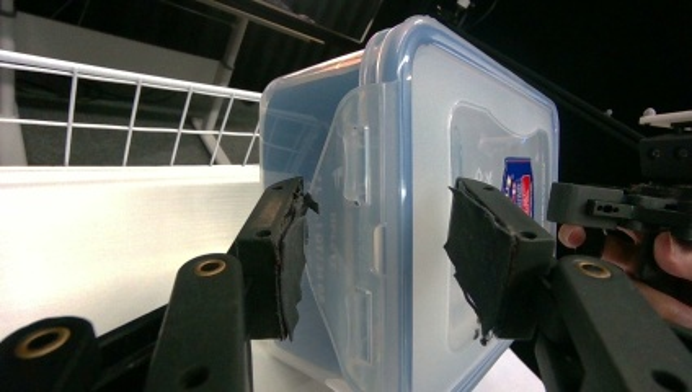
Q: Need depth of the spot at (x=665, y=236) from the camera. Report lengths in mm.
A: 211 millimeters.
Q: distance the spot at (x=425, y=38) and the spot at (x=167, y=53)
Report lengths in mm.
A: 1635 millimeters.
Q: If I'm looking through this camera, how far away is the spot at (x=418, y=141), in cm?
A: 11.2 centimeters.
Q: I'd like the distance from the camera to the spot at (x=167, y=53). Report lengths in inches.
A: 57.1 inches.
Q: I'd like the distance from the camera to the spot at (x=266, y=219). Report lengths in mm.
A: 85 millimeters.
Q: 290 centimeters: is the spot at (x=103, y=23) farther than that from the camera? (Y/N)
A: N.
